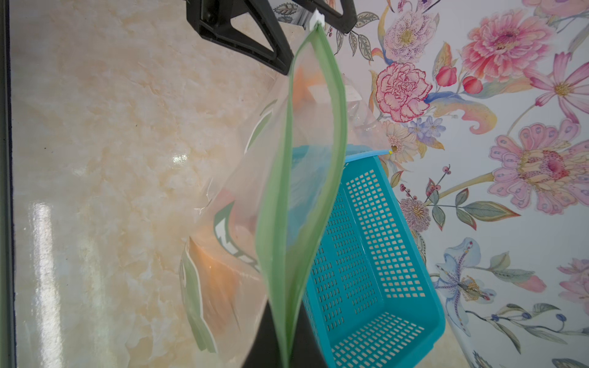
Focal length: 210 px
**Question:** How far does the zipper at <282, 287> lie from the point of view of this shot? Measure in mm.
**Answer:** ~84 millimeters

**Question:** what's the gap in depth from the spot at pixel <459, 58> to the spot at pixel <401, 28>
Measure in mm.
**Answer:** ~80 millimeters

**Question:** Is the spot at pixel <389, 26> in excess of 900 millimeters from the lens? Write 1 for yes and 0 for no.
**Answer:** 0

**Question:** From where this photo was taken, how far away is the spot at pixel <125, 80>? Measure in mm.
**Answer:** ~395 millimeters

**Question:** When you look at this photo, can you tell me which of the two, the spot at pixel <345, 351> or the spot at pixel <336, 264>, is positioned farther away from the camera that took it?
**Answer:** The spot at pixel <336, 264>

**Question:** Need depth of the spot at pixel <105, 50> from the camera. Measure in mm.
**Answer:** ~400 millimeters

**Question:** Based on this photo, what's the distance between the spot at pixel <336, 264> and the zipper at <282, 287>? Measure in mm.
**Answer:** ~388 millimeters

**Question:** Roughly how far is the spot at pixel <345, 351> from the spot at pixel <125, 80> in the actual scene? Measure in mm.
**Answer:** ~604 millimeters

